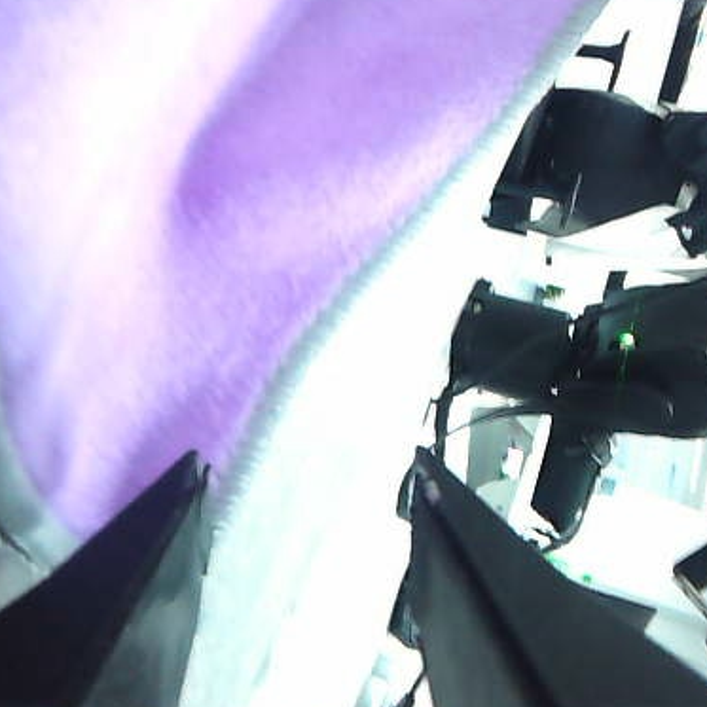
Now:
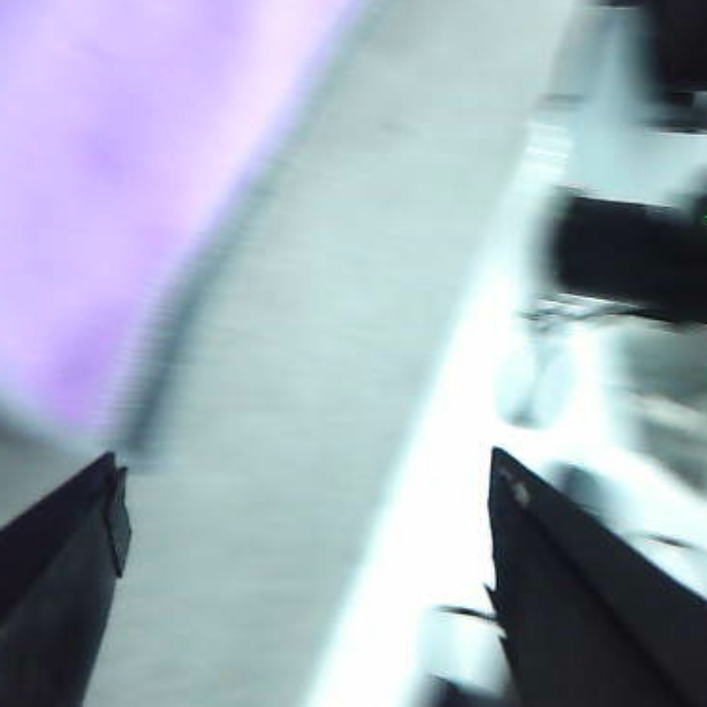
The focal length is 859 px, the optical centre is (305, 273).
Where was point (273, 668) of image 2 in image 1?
out of view
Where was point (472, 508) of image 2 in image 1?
[356, 608]
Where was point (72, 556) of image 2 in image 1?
on the gripper
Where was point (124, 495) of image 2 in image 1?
on the gripper
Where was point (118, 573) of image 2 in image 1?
on the gripper
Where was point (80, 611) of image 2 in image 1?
on the gripper
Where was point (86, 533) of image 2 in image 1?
on the gripper
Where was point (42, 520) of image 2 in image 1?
on the gripper
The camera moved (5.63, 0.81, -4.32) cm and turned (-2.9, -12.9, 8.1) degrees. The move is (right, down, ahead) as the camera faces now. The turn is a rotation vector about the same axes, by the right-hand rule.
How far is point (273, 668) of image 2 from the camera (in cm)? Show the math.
In image 1: out of view, so can't triangulate
Estimated depth: about 32.3 cm
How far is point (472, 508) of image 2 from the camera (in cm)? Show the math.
In image 1: (356, 608)
Lens distortion: small
Corrected for the turn = (356, 608) rotated by (2.9, 12.9, -8.1) degrees = (599, 548)
Disparity in x = 599 - 472 = 127 px
Pixels from centre = 599 - 305 = 294 px
Depth = (focal length * move right - pixels from centre * move ahead) / disparity = (859 * 5.63 - 294 * (-4.32)) / 127 = (4836.17 - (-1270.08)) / 127 = 6106.25 / 127 = 48.1 cm
